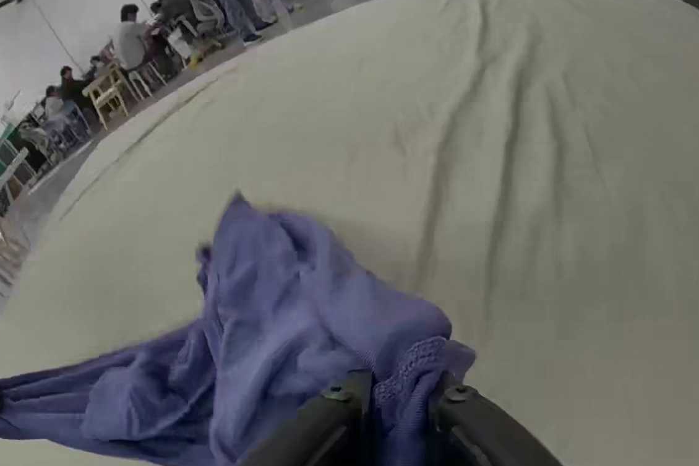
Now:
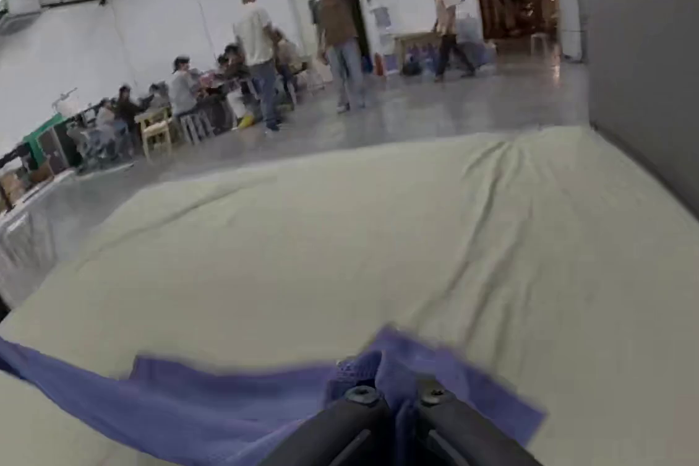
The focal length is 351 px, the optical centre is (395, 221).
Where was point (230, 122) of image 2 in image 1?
[179, 65]
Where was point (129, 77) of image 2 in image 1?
[66, 57]
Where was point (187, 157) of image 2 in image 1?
[142, 108]
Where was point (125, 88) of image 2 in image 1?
[66, 69]
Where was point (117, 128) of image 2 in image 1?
[68, 111]
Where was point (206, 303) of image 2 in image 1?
[176, 204]
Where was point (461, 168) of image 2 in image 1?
[440, 1]
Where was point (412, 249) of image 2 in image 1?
[410, 72]
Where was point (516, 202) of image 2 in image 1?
[515, 13]
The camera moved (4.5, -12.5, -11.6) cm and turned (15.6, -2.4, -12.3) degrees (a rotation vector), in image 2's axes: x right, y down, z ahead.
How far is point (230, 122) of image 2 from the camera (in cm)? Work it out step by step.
Same point in image 1: (179, 65)
Lens distortion: too large to triangulate
Depth by eye ≈ 464.6 cm
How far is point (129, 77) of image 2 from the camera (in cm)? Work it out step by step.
Same point in image 1: (66, 57)
Lens distortion: too large to triangulate
Depth by eye ≈ 640.0 cm
